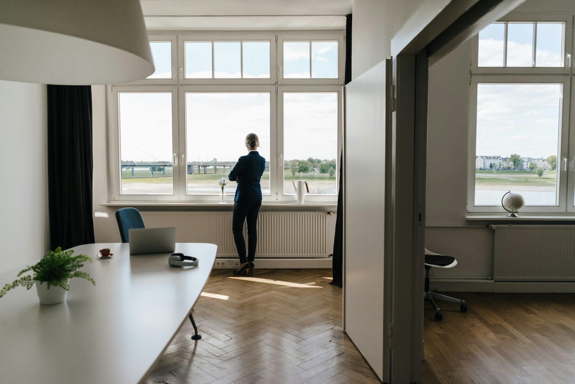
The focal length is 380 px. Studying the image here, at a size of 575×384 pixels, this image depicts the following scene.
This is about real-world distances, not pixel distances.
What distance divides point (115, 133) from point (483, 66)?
4.62 m

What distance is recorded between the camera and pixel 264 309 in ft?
11.8

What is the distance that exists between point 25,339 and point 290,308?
2.59m

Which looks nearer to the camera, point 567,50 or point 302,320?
point 302,320

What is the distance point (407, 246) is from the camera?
2359 millimetres

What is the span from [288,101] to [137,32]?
149 inches

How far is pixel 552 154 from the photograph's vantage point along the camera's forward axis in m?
4.35

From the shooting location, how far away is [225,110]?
5125 millimetres

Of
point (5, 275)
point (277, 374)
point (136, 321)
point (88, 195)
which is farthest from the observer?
point (88, 195)

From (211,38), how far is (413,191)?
3760 millimetres

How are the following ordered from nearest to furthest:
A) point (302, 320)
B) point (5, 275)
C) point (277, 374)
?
point (5, 275) → point (277, 374) → point (302, 320)

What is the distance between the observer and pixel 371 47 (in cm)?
288

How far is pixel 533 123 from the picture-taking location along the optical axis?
4340 mm

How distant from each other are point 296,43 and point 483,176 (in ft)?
9.39

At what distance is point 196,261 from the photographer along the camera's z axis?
2.33 m

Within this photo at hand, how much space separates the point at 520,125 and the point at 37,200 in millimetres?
5671

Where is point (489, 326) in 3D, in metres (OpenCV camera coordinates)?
(1.71, 1.14, 3.23)

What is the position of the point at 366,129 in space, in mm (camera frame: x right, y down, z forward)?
(549, -434, 2637)

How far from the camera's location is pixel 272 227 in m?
4.94

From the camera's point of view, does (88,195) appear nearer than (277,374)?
No

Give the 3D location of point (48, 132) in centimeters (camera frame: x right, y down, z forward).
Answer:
(-290, -72, 461)

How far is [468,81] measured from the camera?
4031 millimetres

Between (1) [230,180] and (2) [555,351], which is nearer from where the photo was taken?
(2) [555,351]
